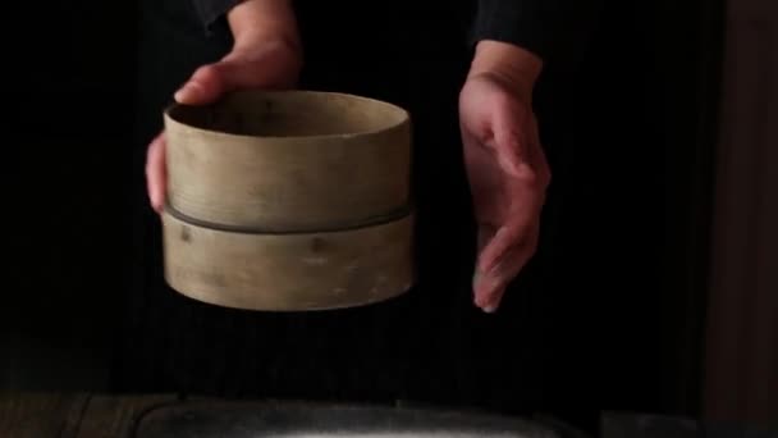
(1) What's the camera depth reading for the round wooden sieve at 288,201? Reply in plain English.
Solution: The camera is separated from the round wooden sieve at 288,201 by 154 centimetres.
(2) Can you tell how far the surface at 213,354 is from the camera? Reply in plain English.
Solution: Along the camera's viewing axis, the surface at 213,354 is 219 centimetres out.
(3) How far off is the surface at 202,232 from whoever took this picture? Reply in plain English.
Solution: The distance between the lens and the surface at 202,232 is 159 centimetres.
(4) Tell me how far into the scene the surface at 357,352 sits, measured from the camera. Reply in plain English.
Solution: By my estimate, the surface at 357,352 is 218 centimetres from the camera.
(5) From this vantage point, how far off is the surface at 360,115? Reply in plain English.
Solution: The range from the camera to the surface at 360,115 is 166 centimetres.
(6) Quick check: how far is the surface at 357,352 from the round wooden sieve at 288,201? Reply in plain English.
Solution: The surface at 357,352 and the round wooden sieve at 288,201 sit about 66 centimetres from each other.
